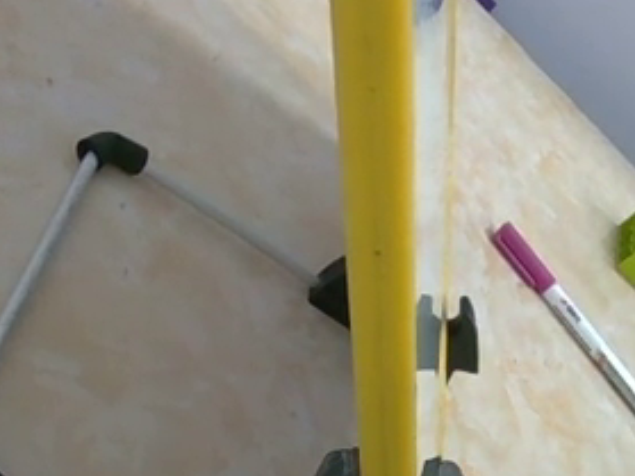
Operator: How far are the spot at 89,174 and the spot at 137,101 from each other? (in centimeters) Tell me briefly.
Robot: Just about 5.8 centimeters.
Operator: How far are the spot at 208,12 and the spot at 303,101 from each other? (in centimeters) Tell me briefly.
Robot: Just about 5.8 centimeters.
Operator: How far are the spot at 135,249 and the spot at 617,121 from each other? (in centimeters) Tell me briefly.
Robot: Just about 60.9 centimeters.
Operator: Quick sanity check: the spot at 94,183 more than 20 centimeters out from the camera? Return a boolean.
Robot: true
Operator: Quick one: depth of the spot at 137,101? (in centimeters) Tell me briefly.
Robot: It's about 38.8 centimeters away.
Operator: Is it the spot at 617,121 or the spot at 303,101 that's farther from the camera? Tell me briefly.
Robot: Farther: the spot at 617,121
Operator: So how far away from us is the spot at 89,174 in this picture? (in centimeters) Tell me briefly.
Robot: About 33.9 centimeters.
